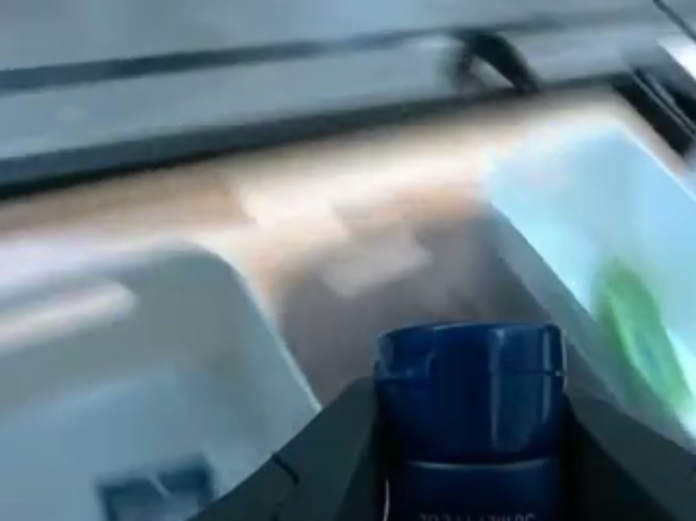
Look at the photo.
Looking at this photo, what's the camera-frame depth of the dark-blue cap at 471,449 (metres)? About 0.080 metres
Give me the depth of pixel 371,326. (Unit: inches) About 14.3 inches
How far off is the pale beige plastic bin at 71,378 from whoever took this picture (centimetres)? About 29.9 centimetres
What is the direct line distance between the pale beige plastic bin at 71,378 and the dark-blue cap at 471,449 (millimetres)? About 263 millimetres
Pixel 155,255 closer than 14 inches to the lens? Yep
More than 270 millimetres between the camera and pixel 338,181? Yep
